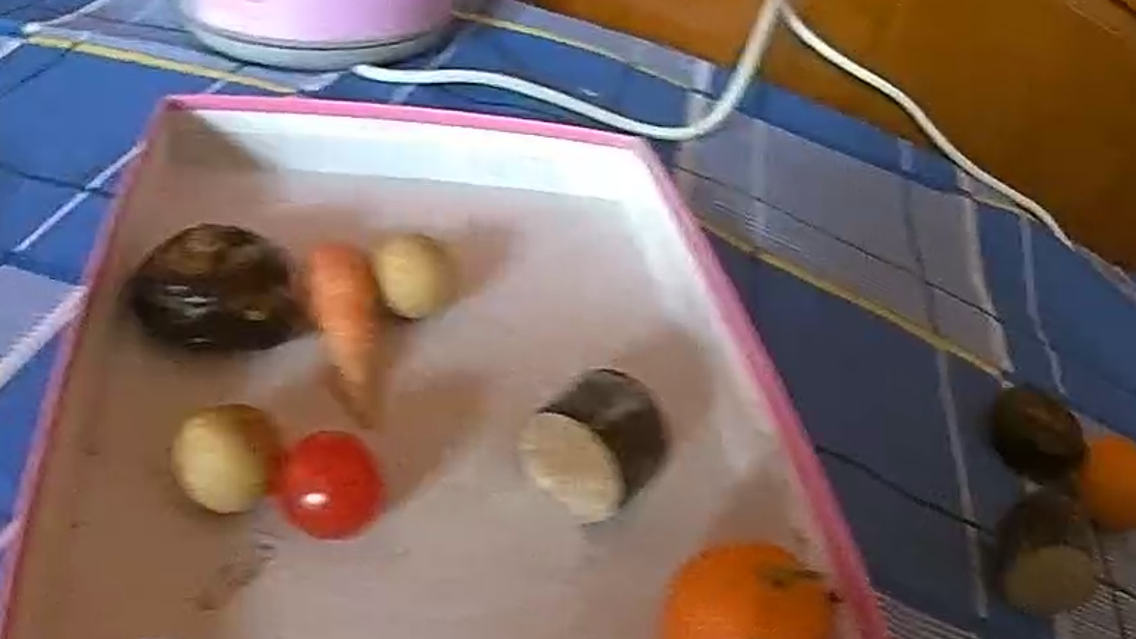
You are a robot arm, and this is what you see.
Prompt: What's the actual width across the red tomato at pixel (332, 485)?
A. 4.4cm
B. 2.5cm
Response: B

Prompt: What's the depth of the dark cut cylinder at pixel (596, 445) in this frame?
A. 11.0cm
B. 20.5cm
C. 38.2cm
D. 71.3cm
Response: B

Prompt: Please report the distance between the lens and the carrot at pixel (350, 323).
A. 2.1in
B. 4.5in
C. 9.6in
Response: C

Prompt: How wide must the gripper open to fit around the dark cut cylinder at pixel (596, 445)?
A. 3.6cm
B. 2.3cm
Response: A

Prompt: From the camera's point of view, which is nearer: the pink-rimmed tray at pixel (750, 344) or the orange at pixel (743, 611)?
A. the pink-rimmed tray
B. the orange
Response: B

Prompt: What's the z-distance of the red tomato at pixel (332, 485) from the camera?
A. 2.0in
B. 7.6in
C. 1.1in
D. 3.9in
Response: B

